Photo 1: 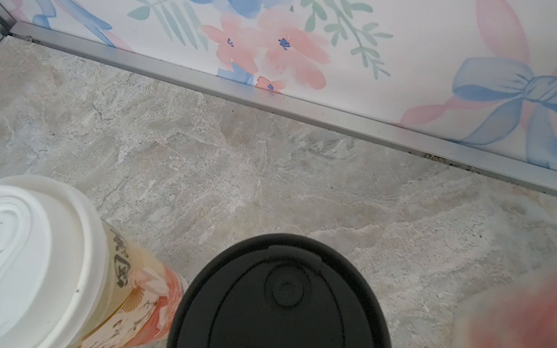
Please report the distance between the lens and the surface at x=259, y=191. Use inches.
13.3

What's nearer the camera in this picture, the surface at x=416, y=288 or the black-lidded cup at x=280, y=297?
black-lidded cup at x=280, y=297

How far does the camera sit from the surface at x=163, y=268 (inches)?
9.8

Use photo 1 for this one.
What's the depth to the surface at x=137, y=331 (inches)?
8.5

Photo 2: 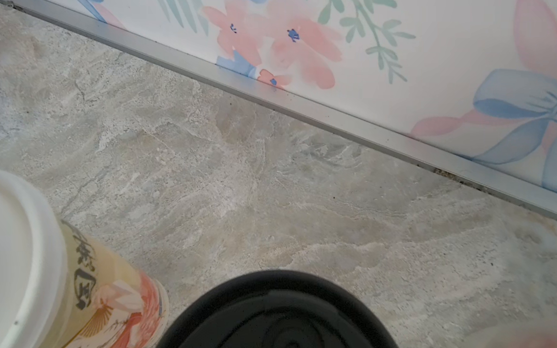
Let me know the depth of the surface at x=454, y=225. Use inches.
11.3

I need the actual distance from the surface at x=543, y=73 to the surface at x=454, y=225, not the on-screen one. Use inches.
5.2

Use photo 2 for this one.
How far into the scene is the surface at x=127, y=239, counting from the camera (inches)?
11.5

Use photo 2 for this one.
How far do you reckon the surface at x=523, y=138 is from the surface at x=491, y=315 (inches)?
6.0

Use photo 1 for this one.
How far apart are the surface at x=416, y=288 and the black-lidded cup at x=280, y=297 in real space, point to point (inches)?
8.4

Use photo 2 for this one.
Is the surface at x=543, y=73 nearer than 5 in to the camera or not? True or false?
false

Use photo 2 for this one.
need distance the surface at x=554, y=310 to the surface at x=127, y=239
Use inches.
14.6

